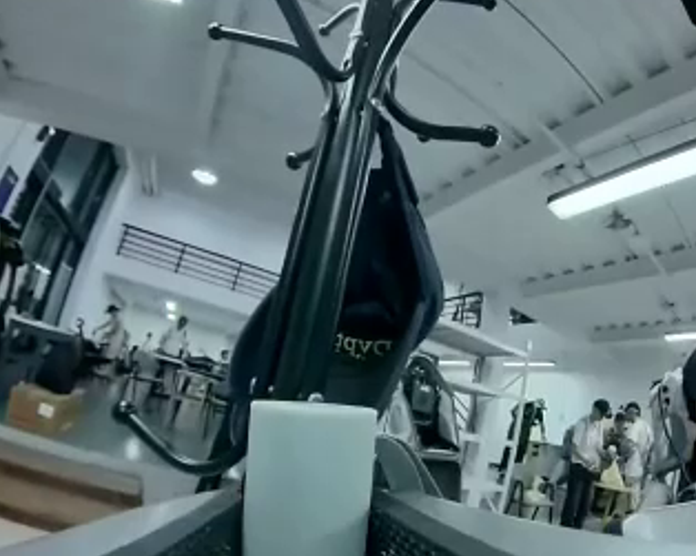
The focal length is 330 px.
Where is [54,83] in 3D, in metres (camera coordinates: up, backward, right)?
(1.691, -1.943, -2.278)

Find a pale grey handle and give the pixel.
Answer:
[309,550]

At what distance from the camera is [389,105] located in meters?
0.30

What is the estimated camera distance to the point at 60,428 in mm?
1899

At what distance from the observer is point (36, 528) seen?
39.41 inches

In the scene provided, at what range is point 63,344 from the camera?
2224mm

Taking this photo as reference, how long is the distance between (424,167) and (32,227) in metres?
4.98

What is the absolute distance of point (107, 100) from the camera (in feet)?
7.07

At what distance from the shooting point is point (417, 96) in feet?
6.54

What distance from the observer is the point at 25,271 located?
3.48m

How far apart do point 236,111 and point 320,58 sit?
2459 mm

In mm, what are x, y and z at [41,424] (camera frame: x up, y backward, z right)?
(-1002, -1650, -2183)

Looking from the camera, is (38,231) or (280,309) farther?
(38,231)

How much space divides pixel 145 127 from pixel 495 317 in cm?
389.4

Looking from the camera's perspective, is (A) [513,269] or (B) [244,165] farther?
(A) [513,269]

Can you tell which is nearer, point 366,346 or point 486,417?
point 366,346

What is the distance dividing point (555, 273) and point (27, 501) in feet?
16.35

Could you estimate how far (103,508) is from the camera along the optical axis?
1.34m
